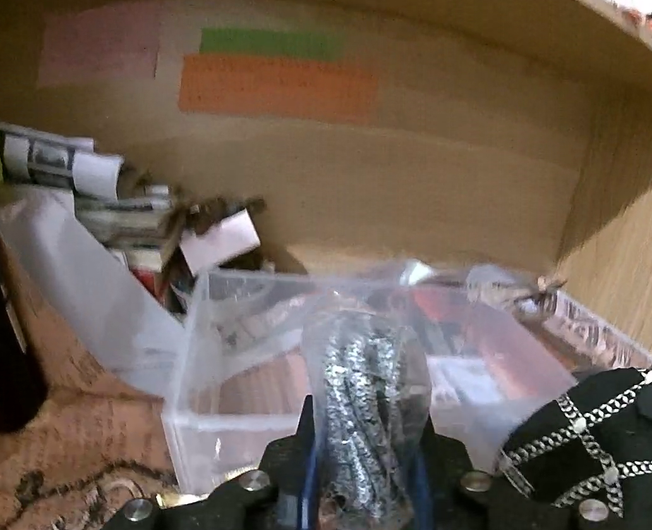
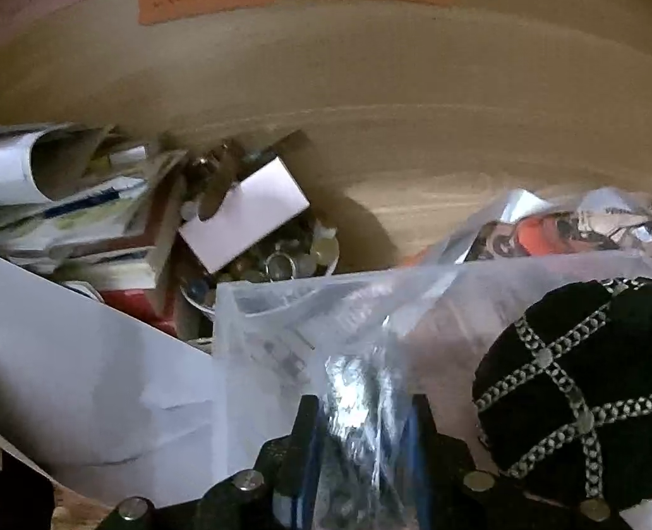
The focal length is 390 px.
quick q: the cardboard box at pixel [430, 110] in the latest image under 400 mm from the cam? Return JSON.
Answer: {"value": true}
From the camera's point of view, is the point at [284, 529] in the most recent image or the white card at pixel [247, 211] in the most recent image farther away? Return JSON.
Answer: {"value": "white card at pixel [247, 211] in the most recent image"}
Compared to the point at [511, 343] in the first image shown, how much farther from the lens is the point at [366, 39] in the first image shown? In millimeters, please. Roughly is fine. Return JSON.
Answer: {"value_mm": 65}
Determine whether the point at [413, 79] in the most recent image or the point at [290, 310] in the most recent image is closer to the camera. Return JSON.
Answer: {"value": "point at [290, 310] in the most recent image"}
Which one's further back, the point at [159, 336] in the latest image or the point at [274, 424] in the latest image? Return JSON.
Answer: {"value": "point at [159, 336] in the latest image"}
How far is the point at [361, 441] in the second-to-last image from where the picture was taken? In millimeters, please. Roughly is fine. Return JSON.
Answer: {"value_mm": 83}
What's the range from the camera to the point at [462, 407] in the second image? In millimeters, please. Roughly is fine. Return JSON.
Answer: {"value_mm": 192}
